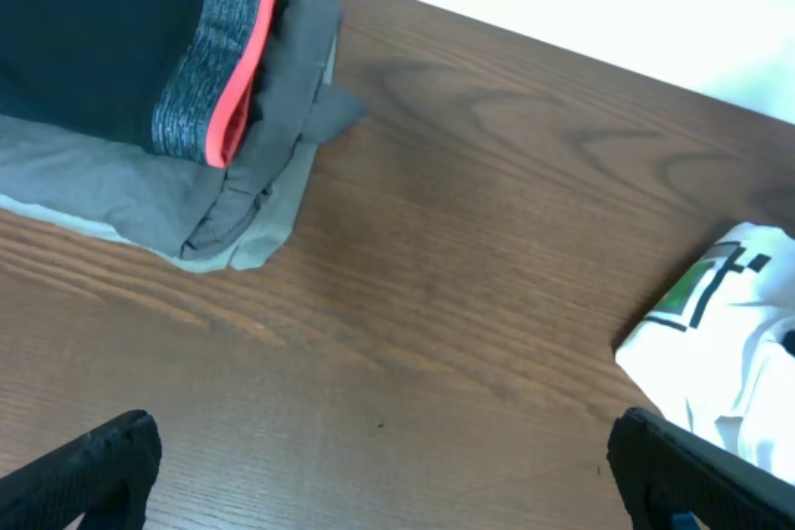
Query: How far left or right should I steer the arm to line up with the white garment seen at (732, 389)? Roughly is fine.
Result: Probably 10 in right.
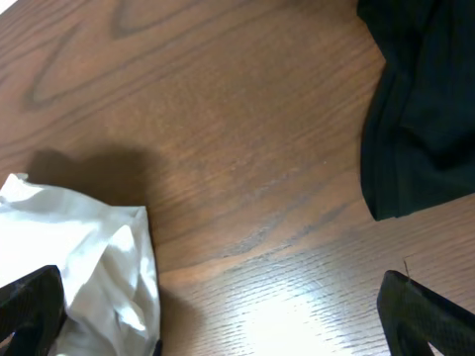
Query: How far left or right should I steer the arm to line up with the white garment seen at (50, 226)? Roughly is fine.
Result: Probably 6 in left.
